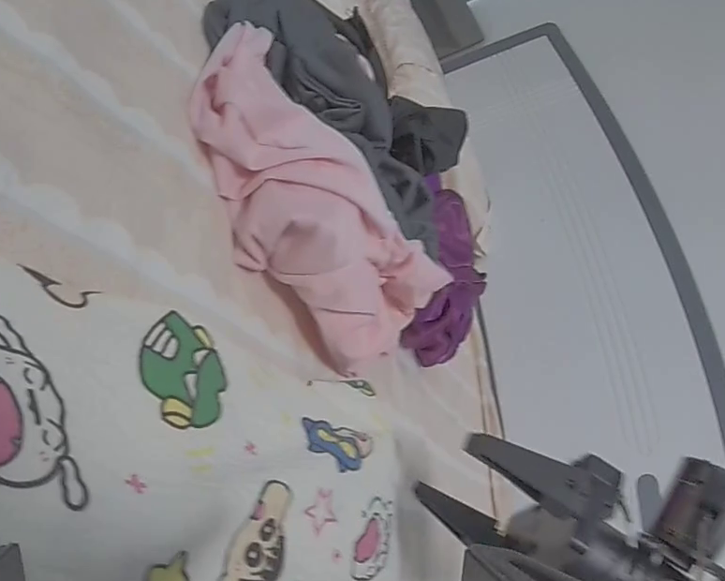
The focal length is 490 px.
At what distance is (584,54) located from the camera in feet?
4.10

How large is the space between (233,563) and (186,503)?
0.101 ft

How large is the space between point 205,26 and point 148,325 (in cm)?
26.4

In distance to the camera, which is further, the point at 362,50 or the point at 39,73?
the point at 362,50

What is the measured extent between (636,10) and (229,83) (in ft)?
4.79

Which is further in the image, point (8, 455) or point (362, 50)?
point (362, 50)

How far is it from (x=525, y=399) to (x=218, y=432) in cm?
84.6

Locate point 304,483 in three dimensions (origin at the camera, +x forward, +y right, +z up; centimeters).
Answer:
(21.0, -2.4, -8.7)

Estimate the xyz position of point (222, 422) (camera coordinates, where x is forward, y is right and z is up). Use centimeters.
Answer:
(17.8, -5.3, -5.1)

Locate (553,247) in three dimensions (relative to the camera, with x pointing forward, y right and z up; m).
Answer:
(1.037, 0.407, 0.092)

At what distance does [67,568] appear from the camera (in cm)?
9.6

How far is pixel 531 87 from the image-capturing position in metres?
1.25

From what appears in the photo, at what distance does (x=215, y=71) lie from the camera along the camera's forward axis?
0.947ft

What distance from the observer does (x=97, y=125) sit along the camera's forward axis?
19.5cm

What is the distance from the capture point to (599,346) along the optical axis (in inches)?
35.73

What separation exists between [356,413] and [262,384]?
0.09 m

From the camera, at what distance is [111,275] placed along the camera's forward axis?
0.18 m

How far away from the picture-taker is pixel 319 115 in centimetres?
36.5

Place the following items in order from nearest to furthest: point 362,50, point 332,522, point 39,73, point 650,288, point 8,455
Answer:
point 8,455
point 39,73
point 332,522
point 362,50
point 650,288

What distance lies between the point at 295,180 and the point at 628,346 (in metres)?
0.82

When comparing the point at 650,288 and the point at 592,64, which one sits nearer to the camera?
the point at 650,288

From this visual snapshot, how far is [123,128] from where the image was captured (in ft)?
0.69

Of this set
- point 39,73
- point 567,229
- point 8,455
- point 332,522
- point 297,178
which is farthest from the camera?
point 567,229
